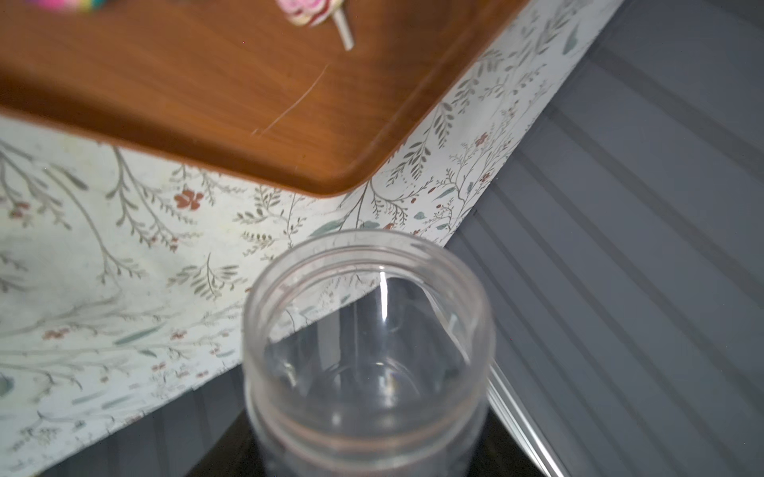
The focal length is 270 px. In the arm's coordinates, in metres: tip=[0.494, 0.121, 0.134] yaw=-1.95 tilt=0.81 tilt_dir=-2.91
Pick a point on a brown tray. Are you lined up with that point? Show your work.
Brown tray: at (197, 82)
Spot straight below the gripper: (259, 156)
Gap right in the picture ≈ -0.008 m
Gap up in the picture ≈ 0.043 m
Picture right, in the arm's axes = (cos(yaw), sin(yaw)) = (cos(-1.95), sin(-1.95)) = (-0.370, -0.929)
Picture up, in the arm's axes = (-sin(yaw), cos(yaw)) = (0.929, -0.370)
Move = gap right · picture right + gap up · picture up = -0.008 · (-0.370, -0.929) + 0.043 · (0.929, -0.370) = (0.043, -0.008) m
Goal = tip + move = (0.494, 0.121) + (0.043, -0.008) = (0.537, 0.113) m
Distance to move = √(0.043² + (-0.008)²) = 0.044 m
Lined up (within 0.02 m)? 0.044 ≥ 0.02, so no
